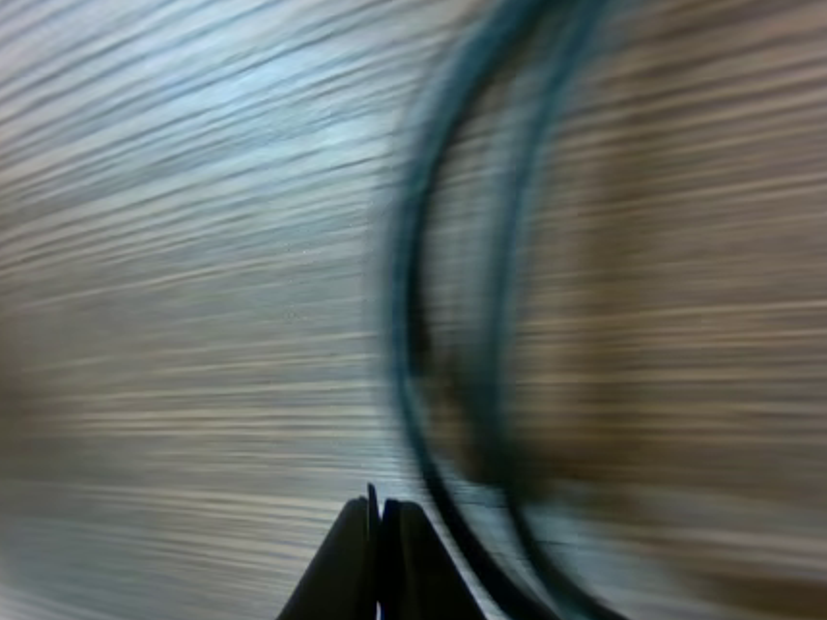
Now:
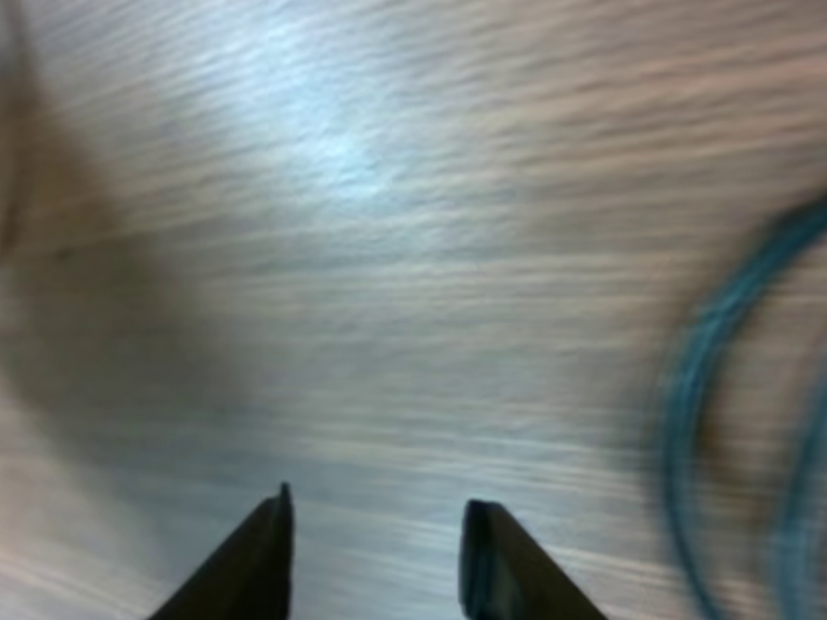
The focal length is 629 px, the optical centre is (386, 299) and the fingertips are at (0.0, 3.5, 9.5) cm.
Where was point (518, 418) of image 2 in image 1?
[275, 358]
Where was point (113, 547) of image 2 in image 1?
out of view
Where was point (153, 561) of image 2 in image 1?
[10, 570]
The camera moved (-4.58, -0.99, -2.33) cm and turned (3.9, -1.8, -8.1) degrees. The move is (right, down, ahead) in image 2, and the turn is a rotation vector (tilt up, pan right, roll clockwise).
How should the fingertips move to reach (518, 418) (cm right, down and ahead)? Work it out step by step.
Match in image 1: (275, 358)
Lens distortion: small
Corrected for the turn = (275, 358) rotated by (-3.9, 1.8, 8.1) degrees = (284, 386)
Shift in x = 284 - 518 = -234 px
Pixels from centre = 284 - 386 = -102 px
Depth = (focal length × move right - pixels from centre × move ahead) / shift = (629 × (-4.58) - (-102) × (-2.33)) / (-234) = (-2880.82 - 237.66) / (-234) = -3118.48 / (-234) = 13.3 cm
Right of the camera = (x - centre x) × depth / focal length = (518 - 386) × 13.3 / 629 = 2.8 cm
Down from the camera = (y - centre y) × depth / focal length = (418 - 299) × 13.3 / 629 = 2.5 cm
From the fingertips = (right, down, depth) - fingertips = (2.8, 2.5, 13.3) - (0.0, 3.5, 9.5) = (2.8, -1.0, 3.8) cm
If I closed now, would that point be between the fingertips? no
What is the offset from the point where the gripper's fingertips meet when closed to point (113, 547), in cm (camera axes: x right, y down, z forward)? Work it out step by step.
Match in image 1: out of view, so can't triangulate
Estimated depth ≈ 23.3 cm
Right of the camera = (x - centre x) × depth / focal length = (113 - 386) × 23.3 / 629 = -10.1 cm
Down from the camera = (y - centre y) × depth / focal length = (547 - 299) × 23.3 / 629 = 9.2 cm
From the fingertips = (right, down, depth) - fingertips = (-10.1, 9.2, 23.3) - (0.0, 3.5, 9.5) = (-10.1, 5.7, 13.8) cm
If I closed now, would that point be between the fingertips? no
